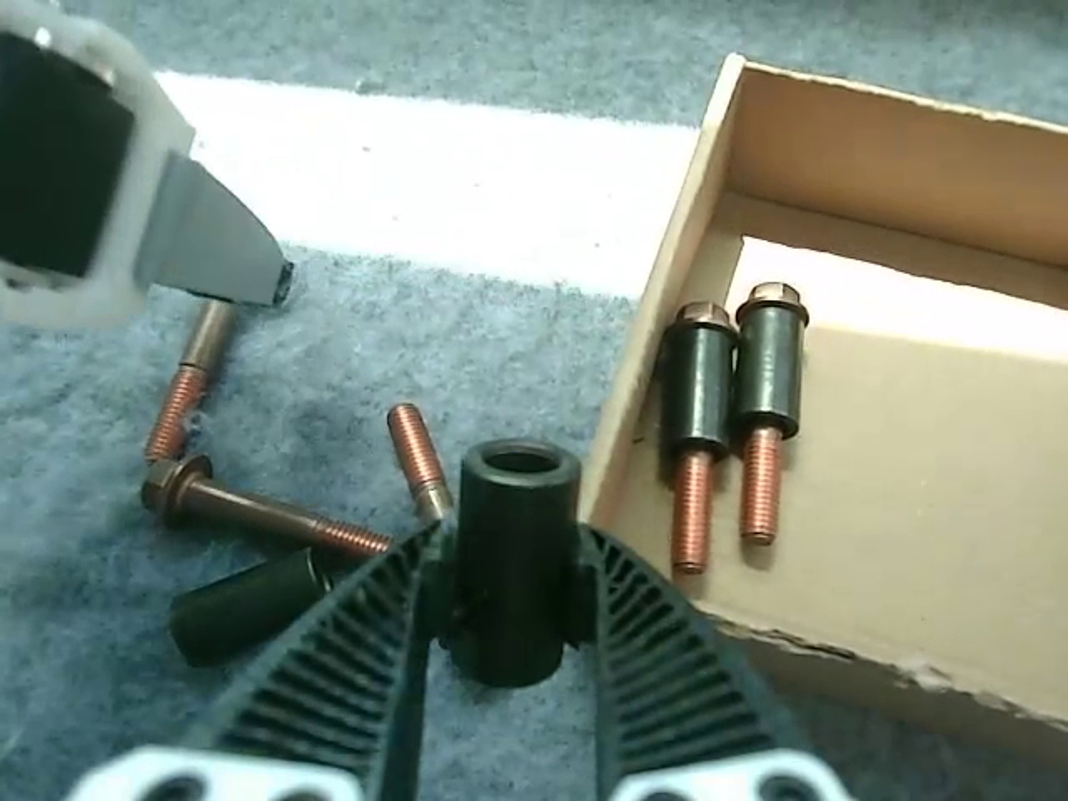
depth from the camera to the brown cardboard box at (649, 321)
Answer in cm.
about 17.0 centimetres
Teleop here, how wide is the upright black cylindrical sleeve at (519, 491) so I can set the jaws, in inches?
about 0.7 inches
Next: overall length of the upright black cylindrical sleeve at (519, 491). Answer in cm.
about 3.8 centimetres
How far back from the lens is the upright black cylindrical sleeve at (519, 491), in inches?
about 4.2 inches
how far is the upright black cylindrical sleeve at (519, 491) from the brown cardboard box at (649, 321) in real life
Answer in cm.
about 7.5 centimetres
